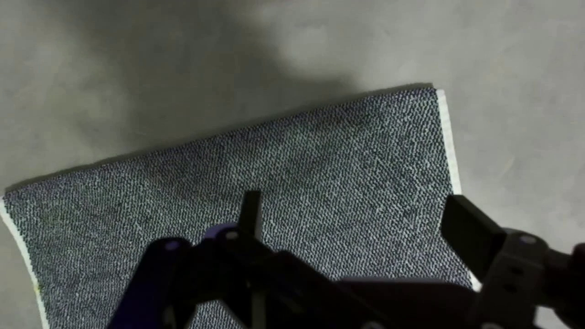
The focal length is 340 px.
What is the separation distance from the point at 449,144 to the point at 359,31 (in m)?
0.128

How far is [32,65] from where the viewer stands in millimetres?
324

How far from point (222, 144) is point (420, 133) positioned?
0.578 ft

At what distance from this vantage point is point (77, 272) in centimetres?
33.8

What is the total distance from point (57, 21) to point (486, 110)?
1.334 ft

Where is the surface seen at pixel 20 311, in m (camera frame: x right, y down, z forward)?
(-0.294, 0.156, 0.362)

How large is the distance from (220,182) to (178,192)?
0.042 m

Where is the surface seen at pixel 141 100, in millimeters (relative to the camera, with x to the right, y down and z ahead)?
(-146, -63, 321)

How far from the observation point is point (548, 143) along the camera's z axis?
0.307 metres

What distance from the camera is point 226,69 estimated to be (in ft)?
1.023

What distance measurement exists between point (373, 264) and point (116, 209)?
24.9cm

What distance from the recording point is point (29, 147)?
0.336 metres

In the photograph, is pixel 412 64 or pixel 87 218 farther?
pixel 87 218

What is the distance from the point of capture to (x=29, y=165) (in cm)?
33.9

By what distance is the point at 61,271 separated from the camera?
33.9cm

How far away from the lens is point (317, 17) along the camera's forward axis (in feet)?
0.988

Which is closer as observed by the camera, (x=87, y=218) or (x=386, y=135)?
(x=386, y=135)

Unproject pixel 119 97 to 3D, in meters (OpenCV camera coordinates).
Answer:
(-0.168, -0.067, 0.323)

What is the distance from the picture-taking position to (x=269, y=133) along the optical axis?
0.300 m

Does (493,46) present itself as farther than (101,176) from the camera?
No

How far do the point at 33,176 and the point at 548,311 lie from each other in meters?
0.536
